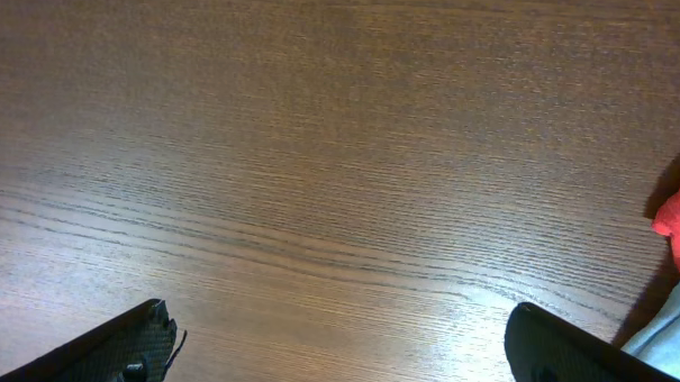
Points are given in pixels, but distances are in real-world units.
Point <89, 256> lies at a distance from point <299, 96> of about 209 mm.
Comparing point <498, 305> with point <614, 153>, the nearer to the camera is point <614, 153>.
Between point <89, 256> and point <416, 207>, the greater distance from the camera belongs to point <89, 256>.
The distance from point <419, 61> to point <614, 153> is 116 mm.
The vector from point <416, 207> to point <471, 212> has a length of 33 mm.
Point <299, 96> sits 211 mm from the camera.
